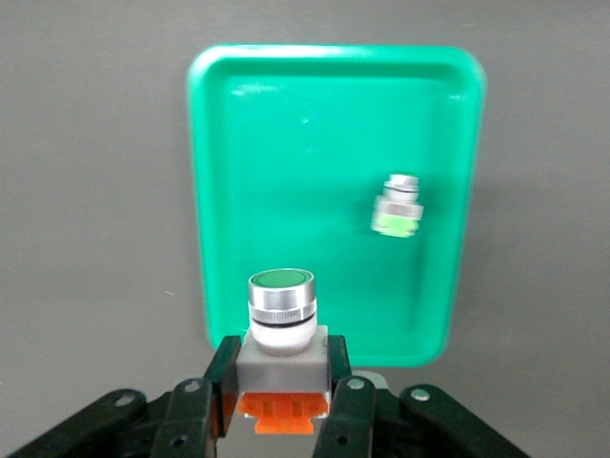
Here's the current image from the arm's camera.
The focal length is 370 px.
how long is the orange block actually, not in the image
In cm, please.
3.1 centimeters.
Give me the range from the camera to the orange block.
A. 15.3 centimeters
B. 7.0 centimeters
A
Depth of the green tray from the viewer?
A. 25.1 centimeters
B. 36.2 centimeters
B
